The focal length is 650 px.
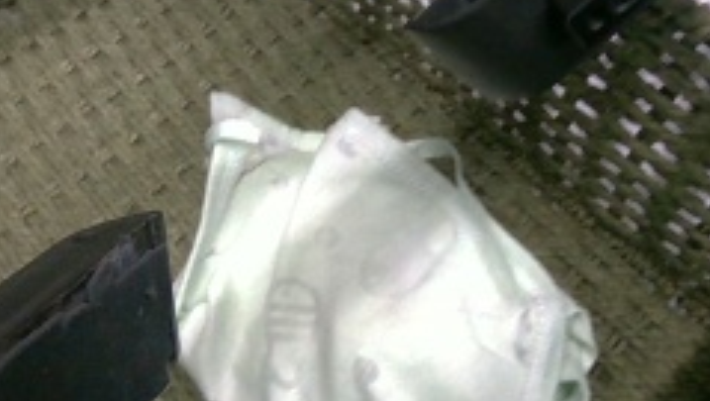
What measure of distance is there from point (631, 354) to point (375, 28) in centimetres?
17.1

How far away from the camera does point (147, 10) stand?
0.326m

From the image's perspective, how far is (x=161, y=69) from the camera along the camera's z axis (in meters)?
0.306

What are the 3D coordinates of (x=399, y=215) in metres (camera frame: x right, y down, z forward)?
(0.016, 0.005, 0.227)

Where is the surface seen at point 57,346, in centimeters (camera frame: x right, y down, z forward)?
(-2.9, 1.5, 6.7)

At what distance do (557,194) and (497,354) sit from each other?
8.0 cm

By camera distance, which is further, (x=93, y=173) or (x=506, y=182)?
(x=93, y=173)

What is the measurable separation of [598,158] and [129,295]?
176mm

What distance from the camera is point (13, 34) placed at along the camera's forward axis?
326 mm

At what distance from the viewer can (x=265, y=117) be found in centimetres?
27.2

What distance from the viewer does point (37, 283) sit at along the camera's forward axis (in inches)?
2.86

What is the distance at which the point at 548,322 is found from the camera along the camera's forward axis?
0.202 m

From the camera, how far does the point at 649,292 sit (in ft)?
0.751

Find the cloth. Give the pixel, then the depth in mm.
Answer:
(378, 331), 204 mm

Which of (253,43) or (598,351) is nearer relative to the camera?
(598,351)

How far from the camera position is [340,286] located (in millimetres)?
217

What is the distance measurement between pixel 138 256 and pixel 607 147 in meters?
0.168

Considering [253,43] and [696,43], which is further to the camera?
[253,43]
